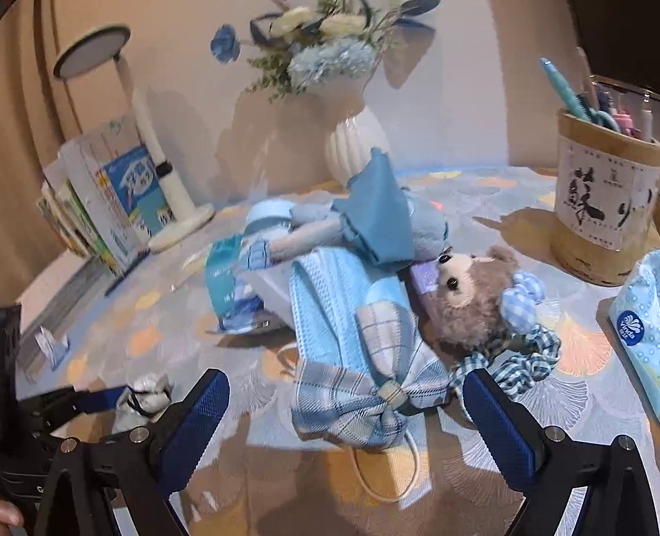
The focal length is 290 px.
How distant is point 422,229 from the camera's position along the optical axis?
0.195 m

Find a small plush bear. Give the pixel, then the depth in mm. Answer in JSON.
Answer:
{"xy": [474, 295], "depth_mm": 135}

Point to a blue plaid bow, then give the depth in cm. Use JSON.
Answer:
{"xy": [369, 399], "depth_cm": 12.6}

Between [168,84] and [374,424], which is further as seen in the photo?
[168,84]

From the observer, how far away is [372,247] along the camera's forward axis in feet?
0.565

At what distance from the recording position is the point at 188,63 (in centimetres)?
37.7

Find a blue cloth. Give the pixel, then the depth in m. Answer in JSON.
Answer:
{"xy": [379, 209], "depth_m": 0.181}

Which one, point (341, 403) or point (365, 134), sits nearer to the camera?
point (341, 403)

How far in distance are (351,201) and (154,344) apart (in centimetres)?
24.5

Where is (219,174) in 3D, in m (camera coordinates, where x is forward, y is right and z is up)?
(0.514, -0.212, 0.182)

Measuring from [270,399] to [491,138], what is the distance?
1.556ft

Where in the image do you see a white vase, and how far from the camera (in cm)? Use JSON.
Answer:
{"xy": [355, 143], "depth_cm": 34.1}

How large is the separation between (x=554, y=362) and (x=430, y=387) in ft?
0.251

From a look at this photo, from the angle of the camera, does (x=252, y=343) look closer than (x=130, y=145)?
Yes

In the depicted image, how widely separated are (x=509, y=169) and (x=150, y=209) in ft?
1.994

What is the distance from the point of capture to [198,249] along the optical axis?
1.269 ft

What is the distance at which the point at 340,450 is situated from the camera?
138 millimetres

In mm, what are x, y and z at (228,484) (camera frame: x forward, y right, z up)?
(133, -64, -128)

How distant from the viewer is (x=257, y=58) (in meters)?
0.320

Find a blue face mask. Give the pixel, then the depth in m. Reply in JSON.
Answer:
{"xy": [336, 295], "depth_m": 0.156}

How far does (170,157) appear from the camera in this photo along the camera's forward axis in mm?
495

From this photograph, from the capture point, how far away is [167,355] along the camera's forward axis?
0.806ft
